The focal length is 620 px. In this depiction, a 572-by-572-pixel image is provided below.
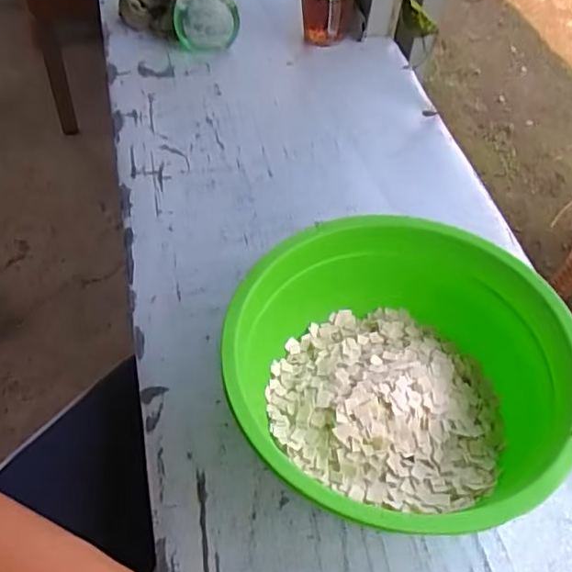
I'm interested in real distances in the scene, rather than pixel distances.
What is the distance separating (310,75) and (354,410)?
1.824 feet

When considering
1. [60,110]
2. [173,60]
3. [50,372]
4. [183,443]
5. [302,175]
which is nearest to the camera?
[183,443]

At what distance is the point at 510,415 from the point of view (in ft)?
1.724

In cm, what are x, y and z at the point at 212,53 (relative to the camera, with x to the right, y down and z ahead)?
(-10.5, -33.3, 90.2)

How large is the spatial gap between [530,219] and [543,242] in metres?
0.094

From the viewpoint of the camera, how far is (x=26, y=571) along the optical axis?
0.347m

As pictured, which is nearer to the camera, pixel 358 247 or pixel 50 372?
pixel 358 247

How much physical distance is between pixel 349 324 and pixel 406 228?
0.350 feet

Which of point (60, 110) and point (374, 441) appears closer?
point (374, 441)

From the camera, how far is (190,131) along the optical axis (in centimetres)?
78.1

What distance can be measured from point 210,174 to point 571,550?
524mm

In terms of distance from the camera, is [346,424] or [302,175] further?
[302,175]

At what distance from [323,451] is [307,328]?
12.3 centimetres

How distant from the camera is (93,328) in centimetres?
148.6

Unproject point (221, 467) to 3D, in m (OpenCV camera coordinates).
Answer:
(-0.052, 0.148, 0.504)

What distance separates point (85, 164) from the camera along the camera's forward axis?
76.31 inches

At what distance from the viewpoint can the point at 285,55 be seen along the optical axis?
899 millimetres

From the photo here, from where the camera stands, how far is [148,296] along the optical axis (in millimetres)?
610

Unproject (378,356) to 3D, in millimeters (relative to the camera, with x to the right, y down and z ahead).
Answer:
(80, 61, 537)

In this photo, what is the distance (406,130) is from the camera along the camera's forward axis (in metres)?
0.806

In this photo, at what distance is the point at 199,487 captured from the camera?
1.615 ft

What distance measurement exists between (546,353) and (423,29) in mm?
650

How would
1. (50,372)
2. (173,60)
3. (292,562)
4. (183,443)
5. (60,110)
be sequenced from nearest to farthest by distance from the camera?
(292,562) → (183,443) → (173,60) → (50,372) → (60,110)
